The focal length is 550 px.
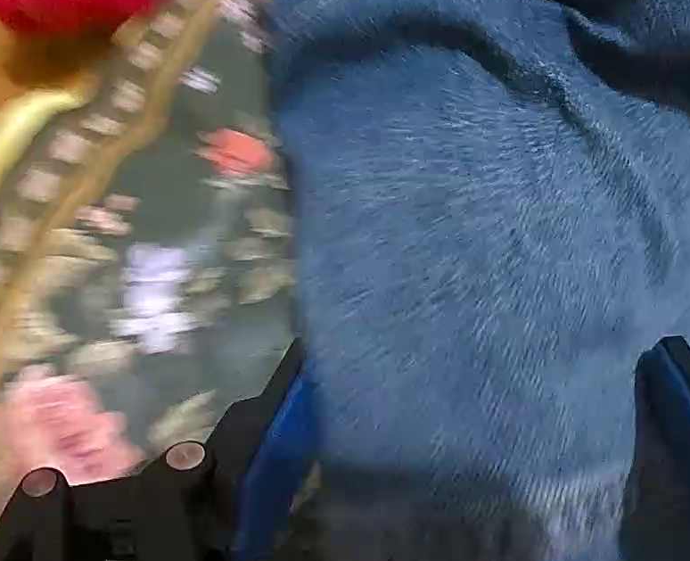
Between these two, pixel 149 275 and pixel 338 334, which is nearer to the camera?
pixel 338 334

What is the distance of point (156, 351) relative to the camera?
14.8 centimetres

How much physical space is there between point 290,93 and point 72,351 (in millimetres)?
101

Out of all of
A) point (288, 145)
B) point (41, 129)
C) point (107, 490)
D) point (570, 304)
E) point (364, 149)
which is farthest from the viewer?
point (41, 129)

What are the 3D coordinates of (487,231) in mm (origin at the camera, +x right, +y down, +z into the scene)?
(32, -11, 119)

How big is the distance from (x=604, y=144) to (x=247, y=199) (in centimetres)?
10.4

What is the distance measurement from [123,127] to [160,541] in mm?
158

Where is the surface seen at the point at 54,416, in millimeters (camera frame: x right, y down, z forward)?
(-86, 41, 139)

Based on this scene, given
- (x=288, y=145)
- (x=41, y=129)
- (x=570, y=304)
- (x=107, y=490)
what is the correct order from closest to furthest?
(x=107, y=490) → (x=570, y=304) → (x=288, y=145) → (x=41, y=129)

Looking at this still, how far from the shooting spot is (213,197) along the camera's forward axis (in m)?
0.163

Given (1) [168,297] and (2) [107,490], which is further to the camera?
(1) [168,297]

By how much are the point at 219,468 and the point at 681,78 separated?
142 millimetres

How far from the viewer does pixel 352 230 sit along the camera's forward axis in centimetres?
13.2

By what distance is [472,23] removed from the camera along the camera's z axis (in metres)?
0.131

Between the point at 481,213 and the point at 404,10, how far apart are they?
0.062m

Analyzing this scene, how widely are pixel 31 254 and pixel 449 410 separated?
0.442ft

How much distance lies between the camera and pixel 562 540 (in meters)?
0.091

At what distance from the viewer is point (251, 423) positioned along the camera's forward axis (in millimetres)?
91

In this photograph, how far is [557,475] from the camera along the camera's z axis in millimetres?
96

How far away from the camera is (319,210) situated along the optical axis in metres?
0.141

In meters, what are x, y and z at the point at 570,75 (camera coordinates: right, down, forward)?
(0.059, -0.055, 0.130)

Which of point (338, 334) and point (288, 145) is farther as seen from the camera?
point (288, 145)

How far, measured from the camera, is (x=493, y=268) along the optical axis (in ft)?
0.379
